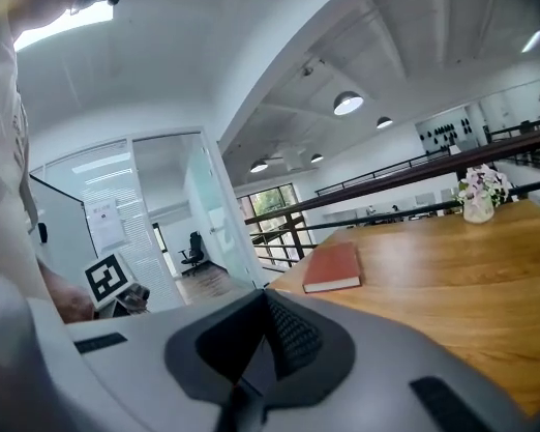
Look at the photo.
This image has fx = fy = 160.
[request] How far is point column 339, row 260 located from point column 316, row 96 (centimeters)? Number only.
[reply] 466
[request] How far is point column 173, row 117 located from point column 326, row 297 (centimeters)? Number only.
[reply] 248
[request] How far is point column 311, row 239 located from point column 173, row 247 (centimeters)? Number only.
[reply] 511
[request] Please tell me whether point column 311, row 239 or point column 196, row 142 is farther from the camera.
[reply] point column 311, row 239
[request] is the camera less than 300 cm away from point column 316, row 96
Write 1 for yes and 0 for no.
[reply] 0
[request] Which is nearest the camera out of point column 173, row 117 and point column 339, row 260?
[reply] point column 339, row 260
